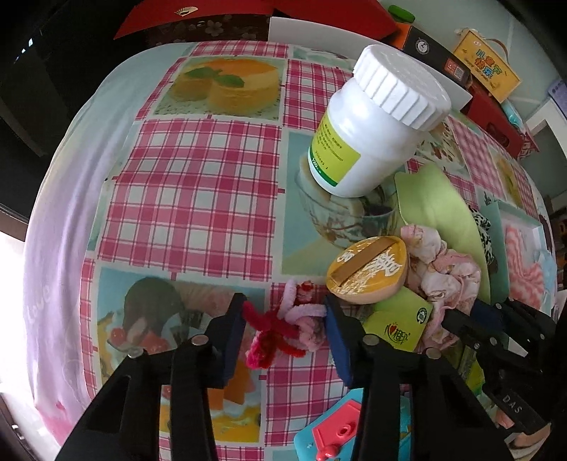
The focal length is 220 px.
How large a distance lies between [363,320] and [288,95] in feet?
0.662

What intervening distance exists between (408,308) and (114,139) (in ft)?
0.865

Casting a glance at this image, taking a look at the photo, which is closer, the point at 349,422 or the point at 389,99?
the point at 389,99

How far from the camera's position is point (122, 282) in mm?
111

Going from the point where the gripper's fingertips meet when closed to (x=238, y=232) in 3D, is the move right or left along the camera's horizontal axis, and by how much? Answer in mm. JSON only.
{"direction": "left", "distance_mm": 27}

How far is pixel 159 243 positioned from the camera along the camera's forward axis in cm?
12.3

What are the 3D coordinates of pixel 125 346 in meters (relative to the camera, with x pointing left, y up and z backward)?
(0.101, -0.066, -0.101)

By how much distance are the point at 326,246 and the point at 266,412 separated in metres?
0.120

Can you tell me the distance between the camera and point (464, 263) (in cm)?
11.1

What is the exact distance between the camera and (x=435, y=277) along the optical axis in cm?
12.0

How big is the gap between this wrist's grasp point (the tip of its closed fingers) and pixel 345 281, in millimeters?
40

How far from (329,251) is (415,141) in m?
0.089

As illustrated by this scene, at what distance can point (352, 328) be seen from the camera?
0.287ft

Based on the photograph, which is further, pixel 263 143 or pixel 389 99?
pixel 263 143

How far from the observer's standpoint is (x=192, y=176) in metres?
0.138

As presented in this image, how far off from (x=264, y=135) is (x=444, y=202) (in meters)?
0.153

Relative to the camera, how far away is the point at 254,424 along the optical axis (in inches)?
4.20

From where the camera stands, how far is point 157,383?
0.202ft

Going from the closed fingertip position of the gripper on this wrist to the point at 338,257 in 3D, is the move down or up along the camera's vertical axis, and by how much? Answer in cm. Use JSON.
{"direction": "up", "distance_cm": 2.6}

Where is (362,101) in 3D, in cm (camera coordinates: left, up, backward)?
(-3.7, 6.5, -7.9)

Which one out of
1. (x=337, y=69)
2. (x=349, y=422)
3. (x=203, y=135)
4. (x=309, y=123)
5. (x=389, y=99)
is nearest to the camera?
(x=389, y=99)

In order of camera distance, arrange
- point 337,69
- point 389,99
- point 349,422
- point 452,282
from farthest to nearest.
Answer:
point 337,69, point 452,282, point 349,422, point 389,99

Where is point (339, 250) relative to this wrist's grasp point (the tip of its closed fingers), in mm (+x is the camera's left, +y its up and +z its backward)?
(-39, 30, -15)

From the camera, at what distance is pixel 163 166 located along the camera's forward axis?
0.445 ft

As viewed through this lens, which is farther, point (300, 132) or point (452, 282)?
point (300, 132)

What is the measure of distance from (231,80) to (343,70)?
0.452 ft

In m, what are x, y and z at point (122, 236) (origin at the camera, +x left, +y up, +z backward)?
(0.107, 0.005, -0.117)
